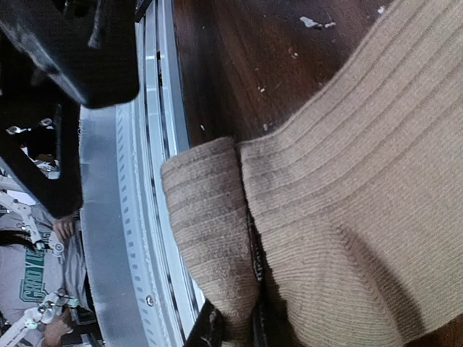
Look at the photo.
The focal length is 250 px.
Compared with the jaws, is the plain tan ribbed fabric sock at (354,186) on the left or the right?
Right.
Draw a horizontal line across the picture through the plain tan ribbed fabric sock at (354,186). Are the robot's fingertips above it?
No.
